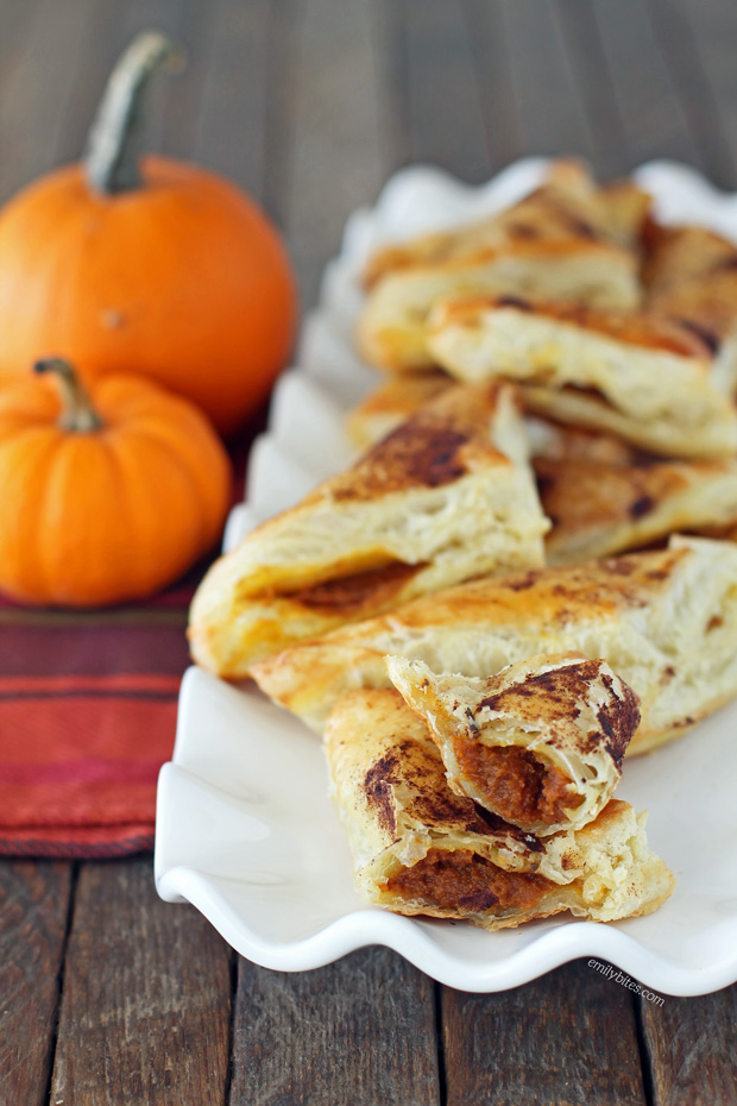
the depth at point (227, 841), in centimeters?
39.2cm.
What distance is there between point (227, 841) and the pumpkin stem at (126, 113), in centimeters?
28.0cm.
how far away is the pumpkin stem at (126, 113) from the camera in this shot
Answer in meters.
0.573m.
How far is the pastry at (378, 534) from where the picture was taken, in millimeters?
441mm.
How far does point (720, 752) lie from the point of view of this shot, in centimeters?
41.4cm.
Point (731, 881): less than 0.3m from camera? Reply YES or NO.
NO.
